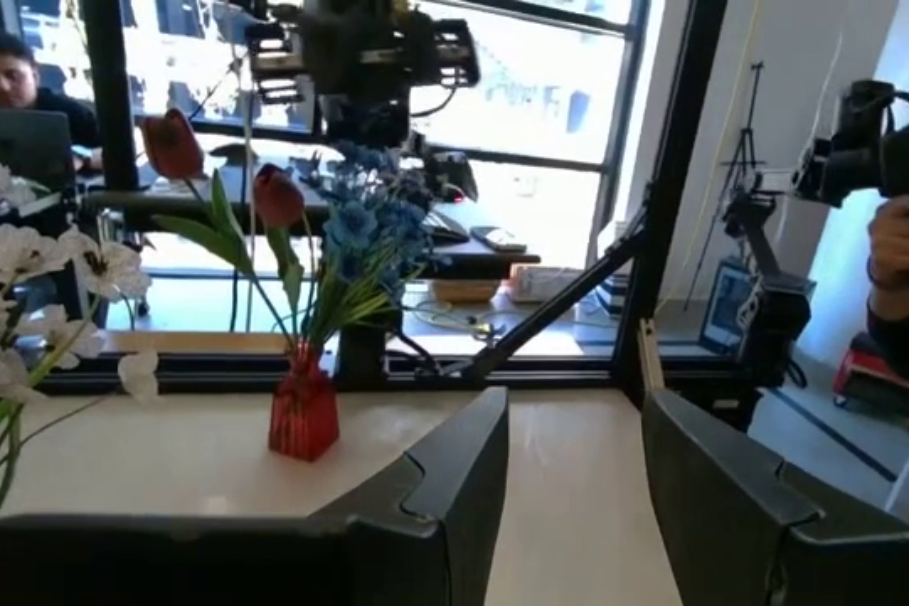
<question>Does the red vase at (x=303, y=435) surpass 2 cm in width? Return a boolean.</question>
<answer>True</answer>
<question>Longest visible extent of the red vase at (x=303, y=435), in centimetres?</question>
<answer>10.9 cm.</answer>
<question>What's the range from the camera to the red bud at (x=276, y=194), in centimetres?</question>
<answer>It's about 37.4 cm away.</answer>
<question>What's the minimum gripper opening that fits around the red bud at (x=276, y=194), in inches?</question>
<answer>That'd be about 1.3 in.</answer>
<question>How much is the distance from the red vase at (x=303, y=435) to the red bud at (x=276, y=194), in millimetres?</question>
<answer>260 mm</answer>
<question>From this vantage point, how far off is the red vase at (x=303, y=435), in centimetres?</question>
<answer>I'd estimate 53.1 cm.</answer>
